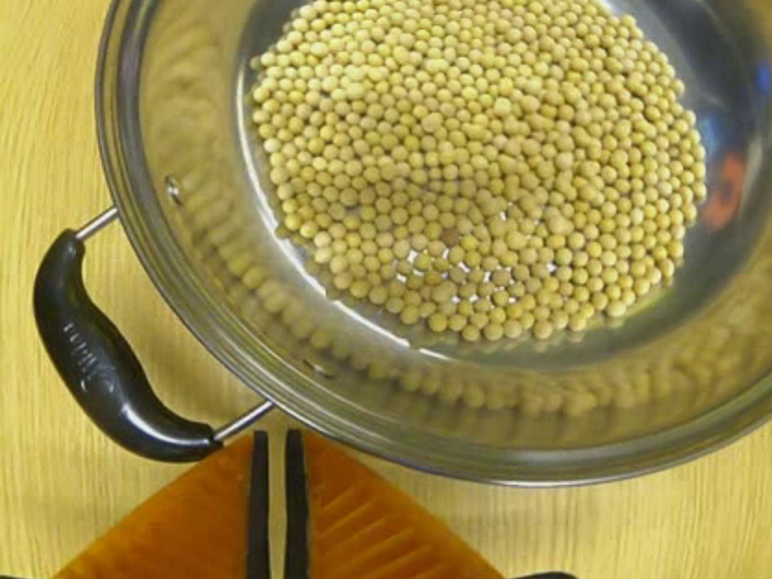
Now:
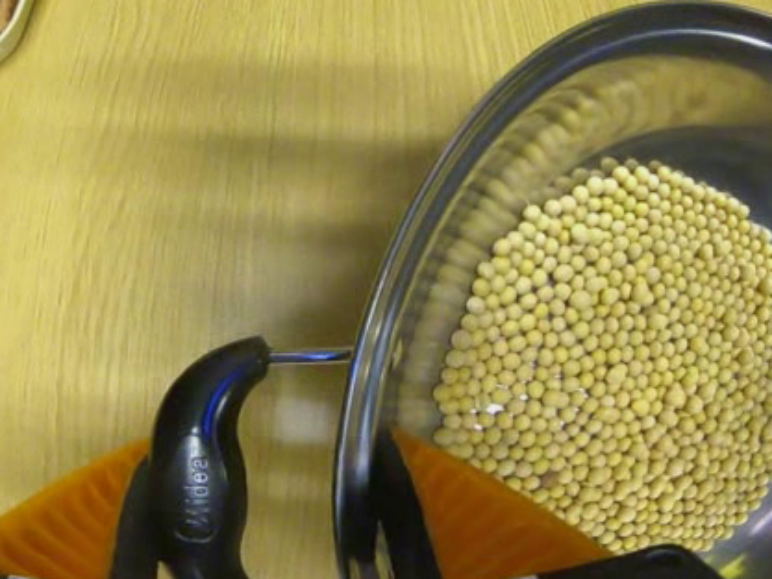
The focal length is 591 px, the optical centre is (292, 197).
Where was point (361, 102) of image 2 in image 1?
out of view
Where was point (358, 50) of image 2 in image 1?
out of view
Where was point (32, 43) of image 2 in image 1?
out of view
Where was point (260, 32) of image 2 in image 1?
out of view
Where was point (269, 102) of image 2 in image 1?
out of view
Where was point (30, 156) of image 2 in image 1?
out of view
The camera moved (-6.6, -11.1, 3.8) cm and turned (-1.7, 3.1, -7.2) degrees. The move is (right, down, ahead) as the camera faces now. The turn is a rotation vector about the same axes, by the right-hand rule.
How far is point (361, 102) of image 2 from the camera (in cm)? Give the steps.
Match in image 1: out of view, so can't triangulate
Depth by eye ≈ 23.9 cm
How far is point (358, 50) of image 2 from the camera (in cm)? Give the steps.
Match in image 1: out of view, so can't triangulate
Depth by eye ≈ 24.8 cm
